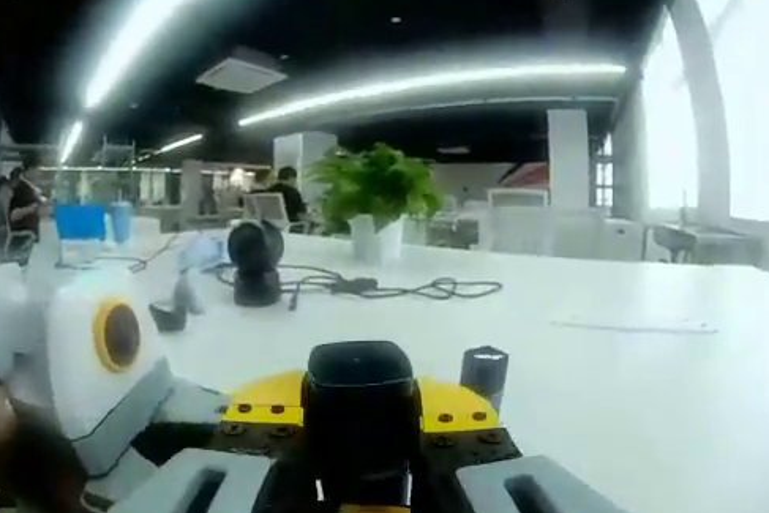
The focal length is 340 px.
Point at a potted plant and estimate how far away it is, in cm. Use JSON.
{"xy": [379, 187], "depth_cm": 81.1}
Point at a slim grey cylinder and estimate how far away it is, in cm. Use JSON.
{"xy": [483, 363], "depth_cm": 17.9}
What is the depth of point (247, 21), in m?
2.612
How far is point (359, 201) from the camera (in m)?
0.814
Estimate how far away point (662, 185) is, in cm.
250.7
